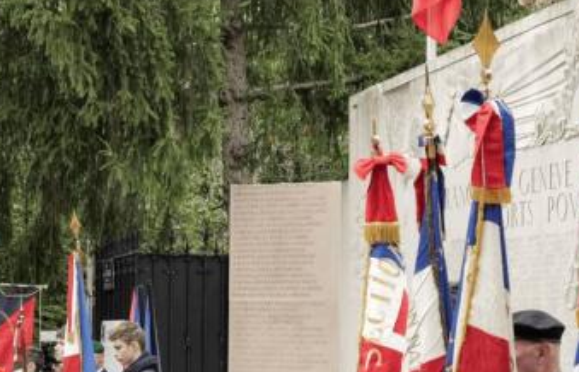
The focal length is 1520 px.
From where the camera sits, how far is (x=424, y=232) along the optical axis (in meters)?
6.10

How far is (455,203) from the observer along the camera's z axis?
35.2ft

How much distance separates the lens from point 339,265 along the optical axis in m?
13.3

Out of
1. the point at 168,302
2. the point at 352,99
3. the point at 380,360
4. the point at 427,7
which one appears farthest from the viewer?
the point at 168,302

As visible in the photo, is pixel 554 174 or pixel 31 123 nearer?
pixel 554 174

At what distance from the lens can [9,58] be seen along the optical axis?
16.5 meters

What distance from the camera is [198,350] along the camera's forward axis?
1646 centimetres

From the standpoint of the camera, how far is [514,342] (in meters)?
5.55

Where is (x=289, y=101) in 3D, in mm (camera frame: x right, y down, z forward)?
(2, -1027, 18583)

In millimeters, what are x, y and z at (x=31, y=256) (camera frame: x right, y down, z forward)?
(-3124, 862, 18565)

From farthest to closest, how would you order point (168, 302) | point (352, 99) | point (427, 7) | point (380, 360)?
point (168, 302), point (352, 99), point (427, 7), point (380, 360)

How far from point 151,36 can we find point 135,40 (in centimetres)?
16

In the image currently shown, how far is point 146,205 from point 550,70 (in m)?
9.54

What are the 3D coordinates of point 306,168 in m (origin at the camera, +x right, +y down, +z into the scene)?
(0.24, -0.25, 21.39)

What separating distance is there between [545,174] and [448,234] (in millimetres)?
1765

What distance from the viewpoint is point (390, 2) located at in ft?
58.6

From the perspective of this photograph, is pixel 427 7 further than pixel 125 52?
No

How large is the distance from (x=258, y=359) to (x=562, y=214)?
17.8ft

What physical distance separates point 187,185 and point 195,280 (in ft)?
3.41

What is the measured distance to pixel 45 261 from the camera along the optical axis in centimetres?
1870

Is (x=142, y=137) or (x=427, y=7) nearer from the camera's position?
(x=427, y=7)

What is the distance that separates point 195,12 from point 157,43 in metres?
0.65

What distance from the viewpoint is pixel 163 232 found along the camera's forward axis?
19625 mm
